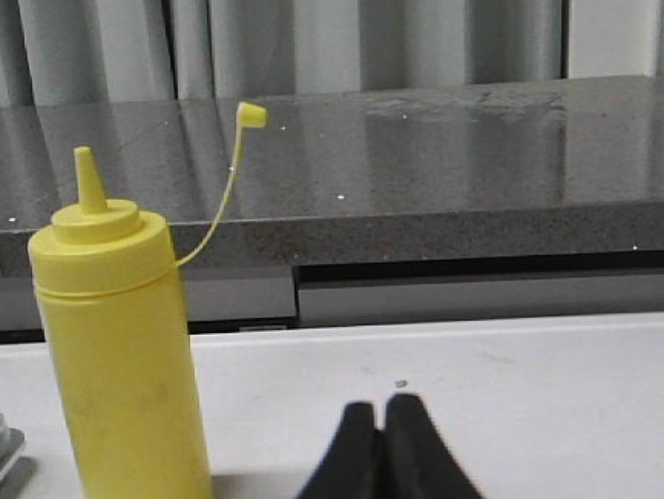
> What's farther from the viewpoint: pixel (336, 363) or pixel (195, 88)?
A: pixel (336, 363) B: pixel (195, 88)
B
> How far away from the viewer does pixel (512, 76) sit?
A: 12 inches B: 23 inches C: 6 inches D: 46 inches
D
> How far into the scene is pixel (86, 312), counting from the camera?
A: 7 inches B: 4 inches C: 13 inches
C
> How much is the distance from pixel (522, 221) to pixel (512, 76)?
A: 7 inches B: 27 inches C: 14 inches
B
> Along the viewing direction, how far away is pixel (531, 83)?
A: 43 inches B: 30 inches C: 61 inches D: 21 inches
A
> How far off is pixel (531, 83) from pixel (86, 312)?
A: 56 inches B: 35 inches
B
